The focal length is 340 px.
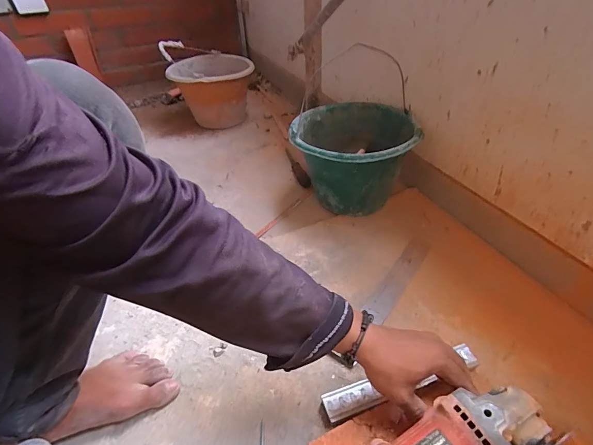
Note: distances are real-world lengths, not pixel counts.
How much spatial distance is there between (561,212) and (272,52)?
1199 millimetres

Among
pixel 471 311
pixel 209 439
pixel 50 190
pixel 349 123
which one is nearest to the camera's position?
pixel 50 190

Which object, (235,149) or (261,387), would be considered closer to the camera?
(261,387)

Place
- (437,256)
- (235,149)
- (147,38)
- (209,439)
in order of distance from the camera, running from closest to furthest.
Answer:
(209,439), (437,256), (235,149), (147,38)

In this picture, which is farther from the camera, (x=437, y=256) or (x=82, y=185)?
(x=437, y=256)

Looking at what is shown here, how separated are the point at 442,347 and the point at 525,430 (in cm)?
10.0

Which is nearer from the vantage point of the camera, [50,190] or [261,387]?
[50,190]

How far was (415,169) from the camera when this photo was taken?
2.505 feet

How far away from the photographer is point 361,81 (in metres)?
0.943

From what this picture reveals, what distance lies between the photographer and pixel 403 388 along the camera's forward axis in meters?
0.344

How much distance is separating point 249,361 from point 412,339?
25.4cm

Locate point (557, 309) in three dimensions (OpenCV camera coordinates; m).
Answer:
(0.426, 0.141, 0.522)

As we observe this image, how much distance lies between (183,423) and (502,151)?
64.6cm

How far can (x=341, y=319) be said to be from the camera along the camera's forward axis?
1.107 ft

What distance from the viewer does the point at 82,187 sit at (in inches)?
8.91

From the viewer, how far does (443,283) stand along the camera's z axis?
1.922ft

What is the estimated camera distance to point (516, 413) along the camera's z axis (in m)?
0.288

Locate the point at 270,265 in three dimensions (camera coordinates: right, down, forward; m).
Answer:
(-0.023, 0.040, 0.316)

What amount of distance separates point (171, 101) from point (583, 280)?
4.205 feet

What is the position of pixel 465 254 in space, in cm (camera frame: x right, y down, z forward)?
(32.9, 6.2, 63.5)

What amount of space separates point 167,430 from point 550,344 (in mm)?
555

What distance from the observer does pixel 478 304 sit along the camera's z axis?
21.65 inches

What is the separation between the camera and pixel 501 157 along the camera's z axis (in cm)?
57.0
